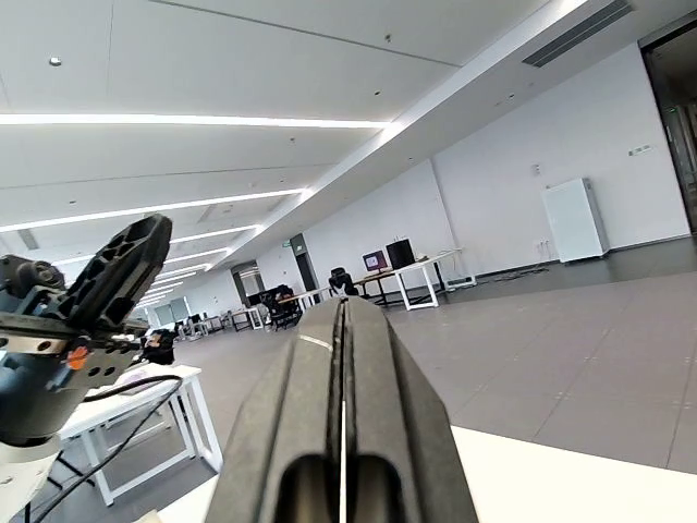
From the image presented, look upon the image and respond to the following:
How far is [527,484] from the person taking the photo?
40.3cm

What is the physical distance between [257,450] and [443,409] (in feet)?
0.114

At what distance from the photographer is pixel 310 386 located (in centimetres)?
6.5

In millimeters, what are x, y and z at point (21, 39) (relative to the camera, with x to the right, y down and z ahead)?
(-1635, -1215, 1588)

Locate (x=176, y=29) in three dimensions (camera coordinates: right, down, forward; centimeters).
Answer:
(-95.6, -141.7, 185.3)

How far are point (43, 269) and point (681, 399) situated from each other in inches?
77.73

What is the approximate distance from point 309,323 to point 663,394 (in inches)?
76.19

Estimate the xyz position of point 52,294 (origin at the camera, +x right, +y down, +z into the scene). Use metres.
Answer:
(-0.180, 0.008, 0.202)

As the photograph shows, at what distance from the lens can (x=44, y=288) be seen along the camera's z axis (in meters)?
0.202

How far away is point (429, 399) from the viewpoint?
64 mm

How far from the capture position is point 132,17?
169.5 centimetres

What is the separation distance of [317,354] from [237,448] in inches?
0.90

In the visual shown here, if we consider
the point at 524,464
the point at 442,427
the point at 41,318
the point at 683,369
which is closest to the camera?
the point at 442,427

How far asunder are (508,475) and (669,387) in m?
1.564

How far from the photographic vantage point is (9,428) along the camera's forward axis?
182 millimetres

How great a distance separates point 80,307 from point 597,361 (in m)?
2.267

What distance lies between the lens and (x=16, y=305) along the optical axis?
0.196 meters

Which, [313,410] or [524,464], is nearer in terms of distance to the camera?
[313,410]

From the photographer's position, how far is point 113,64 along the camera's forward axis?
76.23 inches

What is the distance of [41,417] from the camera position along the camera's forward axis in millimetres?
190

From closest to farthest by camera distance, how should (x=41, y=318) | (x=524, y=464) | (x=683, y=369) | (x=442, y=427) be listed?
(x=442, y=427)
(x=41, y=318)
(x=524, y=464)
(x=683, y=369)

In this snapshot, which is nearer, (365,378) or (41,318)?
(365,378)

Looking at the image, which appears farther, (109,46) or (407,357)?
(109,46)
